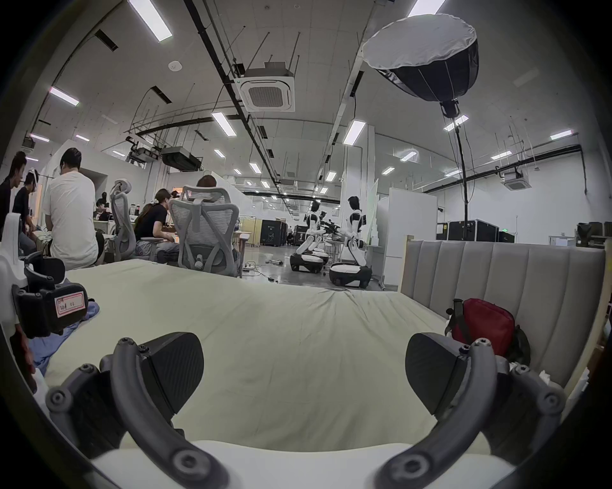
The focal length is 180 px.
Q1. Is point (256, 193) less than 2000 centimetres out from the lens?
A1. Yep

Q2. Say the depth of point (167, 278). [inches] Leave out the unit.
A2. 31.0

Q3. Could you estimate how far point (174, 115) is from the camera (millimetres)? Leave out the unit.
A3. 3737

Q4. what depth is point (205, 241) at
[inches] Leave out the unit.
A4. 44.7

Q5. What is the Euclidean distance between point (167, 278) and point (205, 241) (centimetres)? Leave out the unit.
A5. 40.7

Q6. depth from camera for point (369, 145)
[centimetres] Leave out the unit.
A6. 551.8

